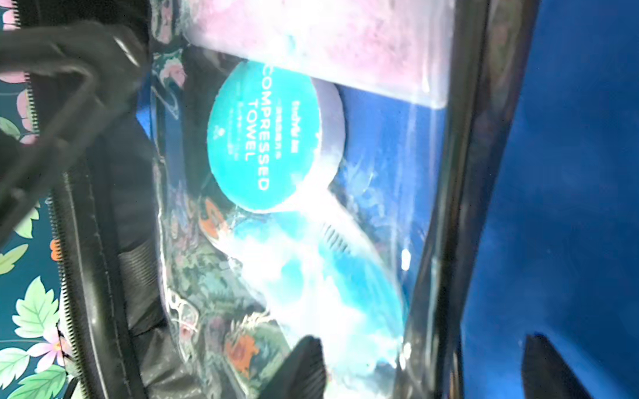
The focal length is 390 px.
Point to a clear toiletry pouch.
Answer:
(307, 94)

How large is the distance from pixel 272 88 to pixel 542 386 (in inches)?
3.83

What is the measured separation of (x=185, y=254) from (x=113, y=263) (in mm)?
74

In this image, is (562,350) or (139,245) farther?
(139,245)

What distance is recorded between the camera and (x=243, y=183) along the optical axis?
0.132 meters

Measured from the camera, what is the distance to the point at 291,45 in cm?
11.2

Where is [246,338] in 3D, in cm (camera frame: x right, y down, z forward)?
(-2.2, 4.3, 15.3)

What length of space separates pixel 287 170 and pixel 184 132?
65 millimetres

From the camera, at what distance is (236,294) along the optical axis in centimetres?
15.3

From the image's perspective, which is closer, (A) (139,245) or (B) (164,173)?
(B) (164,173)

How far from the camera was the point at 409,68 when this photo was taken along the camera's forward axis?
0.081 metres

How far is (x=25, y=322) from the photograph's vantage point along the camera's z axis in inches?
28.03

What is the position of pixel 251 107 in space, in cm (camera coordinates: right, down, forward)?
(-2.0, -2.7, 12.6)

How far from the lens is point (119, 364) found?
24.1 cm

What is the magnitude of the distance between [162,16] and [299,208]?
106 mm

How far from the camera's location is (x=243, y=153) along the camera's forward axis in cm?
13.0

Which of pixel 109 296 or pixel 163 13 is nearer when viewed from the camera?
pixel 163 13

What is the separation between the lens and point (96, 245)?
230 mm
